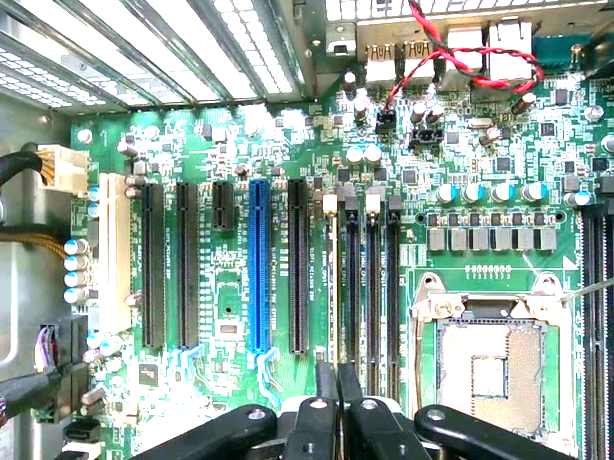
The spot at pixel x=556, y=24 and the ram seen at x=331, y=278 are 15.6 cm apart.
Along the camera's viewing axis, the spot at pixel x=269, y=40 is 14.1 cm out.
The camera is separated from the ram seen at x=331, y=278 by 20.1 cm.
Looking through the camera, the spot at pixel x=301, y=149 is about 20.5 cm away.
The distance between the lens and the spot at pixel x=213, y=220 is 20.3 cm.
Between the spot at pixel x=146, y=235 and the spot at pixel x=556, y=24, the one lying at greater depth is the spot at pixel x=146, y=235.
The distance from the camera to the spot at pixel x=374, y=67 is 18.4 cm.
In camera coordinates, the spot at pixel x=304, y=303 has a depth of 20.0 cm.
